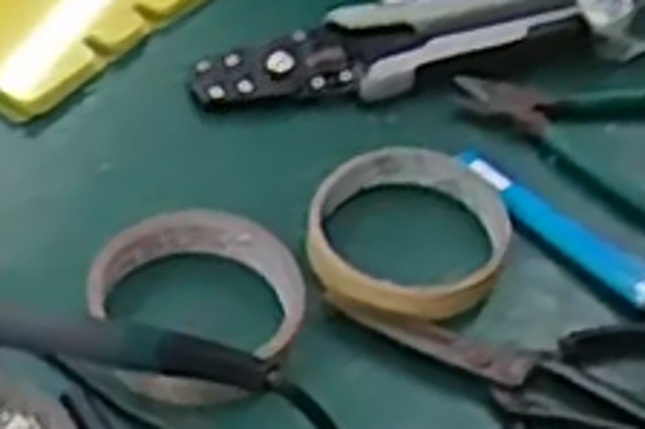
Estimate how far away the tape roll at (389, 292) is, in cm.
68.1
